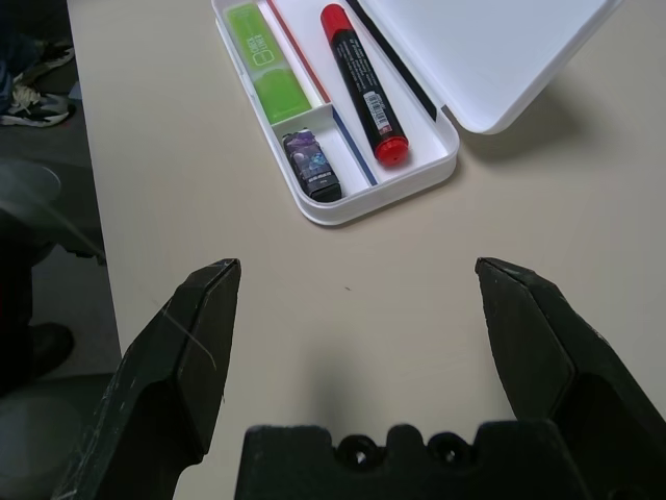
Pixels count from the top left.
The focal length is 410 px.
Operator: How far is the spot at (36, 252) from me, looking through this camera, in metres?
Robot: about 0.403 m
Operator: What's the z-distance of the spot at (518, 320) from the camera, in metres?
Robot: about 0.097 m
Operator: dist the spot at (518, 320) to the spot at (329, 189), in metres?
Robot: about 0.115 m
Operator: Does the spot at (87, 277) appear closer to the camera than the spot at (350, 154) in this picture? Write 1 for yes and 0 for no.
Robot: 0
